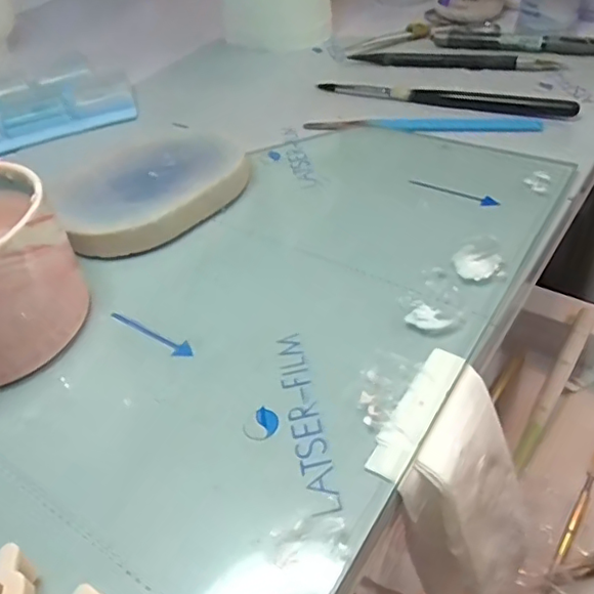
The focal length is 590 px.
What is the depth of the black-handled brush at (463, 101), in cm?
37.4
